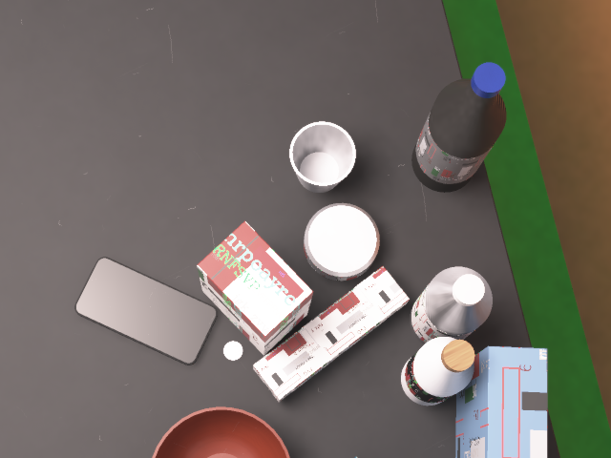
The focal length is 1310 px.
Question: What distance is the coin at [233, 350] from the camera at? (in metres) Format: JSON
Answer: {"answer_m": 1.48}

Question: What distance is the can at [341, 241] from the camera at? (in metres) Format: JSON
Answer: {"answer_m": 1.47}

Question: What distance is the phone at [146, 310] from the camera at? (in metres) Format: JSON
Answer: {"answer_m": 1.48}

